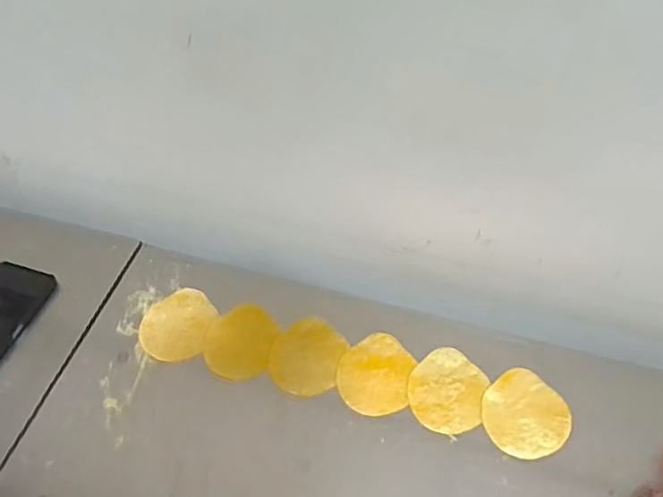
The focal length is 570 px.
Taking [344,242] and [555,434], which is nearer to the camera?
[555,434]

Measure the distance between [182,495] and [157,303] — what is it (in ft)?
0.674

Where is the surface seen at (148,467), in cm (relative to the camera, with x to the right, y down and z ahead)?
(-16.5, 19.8, 51.1)

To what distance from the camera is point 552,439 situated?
53.7 centimetres

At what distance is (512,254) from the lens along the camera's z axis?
1.921 feet

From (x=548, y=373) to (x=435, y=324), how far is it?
121 mm

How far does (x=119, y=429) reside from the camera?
0.532 meters

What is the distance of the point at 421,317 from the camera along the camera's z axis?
24.17 inches

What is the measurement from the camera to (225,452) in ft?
1.717

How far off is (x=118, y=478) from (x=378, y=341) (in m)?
0.279

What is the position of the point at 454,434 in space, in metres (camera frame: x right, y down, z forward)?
(0.114, 0.174, 0.539)

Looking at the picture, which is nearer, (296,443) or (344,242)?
(296,443)

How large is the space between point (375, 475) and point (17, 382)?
0.363 meters

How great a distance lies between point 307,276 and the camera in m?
0.646

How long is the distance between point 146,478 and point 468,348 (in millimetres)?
335

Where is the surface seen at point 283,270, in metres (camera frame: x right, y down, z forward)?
(-0.055, 0.025, 0.649)

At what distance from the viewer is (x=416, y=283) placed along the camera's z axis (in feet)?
2.014

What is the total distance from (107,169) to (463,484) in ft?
1.670

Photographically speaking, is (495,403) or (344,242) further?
(344,242)

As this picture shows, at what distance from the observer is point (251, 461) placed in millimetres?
519

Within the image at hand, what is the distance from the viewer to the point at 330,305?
64.3cm
